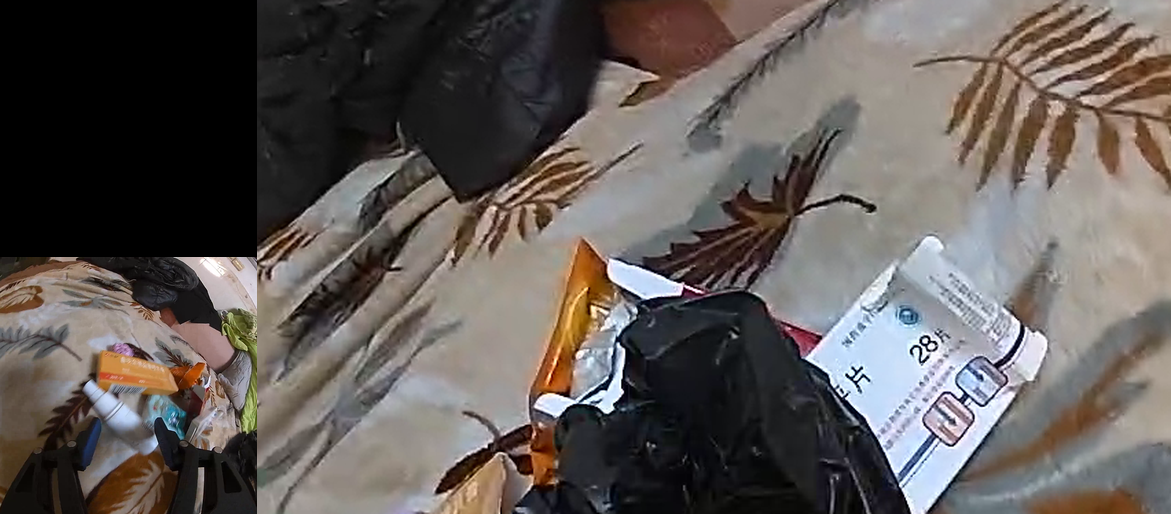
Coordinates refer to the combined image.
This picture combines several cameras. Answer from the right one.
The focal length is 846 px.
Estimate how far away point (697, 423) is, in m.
0.109
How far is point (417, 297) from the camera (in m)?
0.501
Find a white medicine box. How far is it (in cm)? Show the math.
Pixel: (931, 387)
Endpoints: (848, 310), (988, 435)
Apparent size = √((988 - 848)² + (435 - 310)²) = 188 px
Real size ≈ 5.1 cm
Depth = focal length × real size / apparent size = 846 × 5.1 / 188 = 22.9 cm
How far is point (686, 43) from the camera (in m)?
0.582
